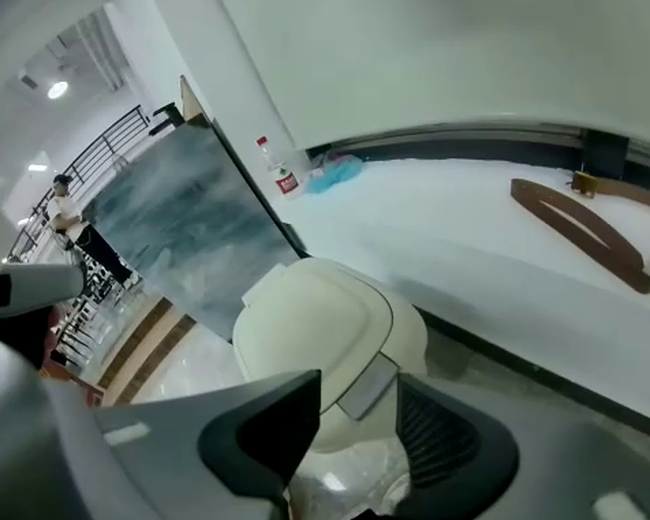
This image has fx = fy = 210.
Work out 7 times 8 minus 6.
7 times 8 minus 6 is 50.

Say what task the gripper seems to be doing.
The gripper seems to be reaching towards a cream-coloured bin with a rounded lid, perhaps to open it or put something in it.

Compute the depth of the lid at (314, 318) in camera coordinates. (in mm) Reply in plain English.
It's about 252mm away.

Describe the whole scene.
A gripper with dark fingers is over a cream-coloured bin in a bright indoor space, seen at a tilt. A plastic bottle, a crumpled blue item and a brown strap lie on a white surface to the right. On the left, a person in a white top and dark trousers stands in the background near a dark railing, beyond a large blue-grey panel.

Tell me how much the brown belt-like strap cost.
Can't tell from the photo.

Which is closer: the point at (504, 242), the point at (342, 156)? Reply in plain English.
The point at (504, 242), it seems.

